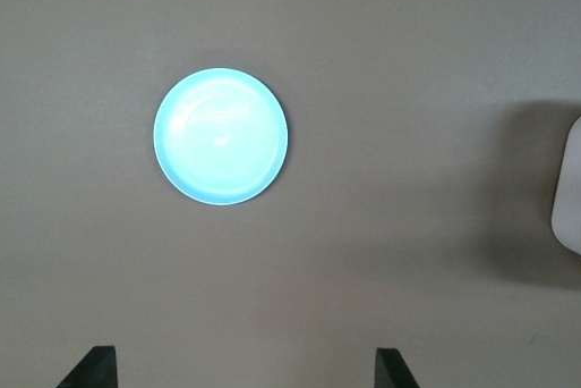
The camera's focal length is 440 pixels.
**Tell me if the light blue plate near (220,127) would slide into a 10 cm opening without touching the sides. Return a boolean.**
False

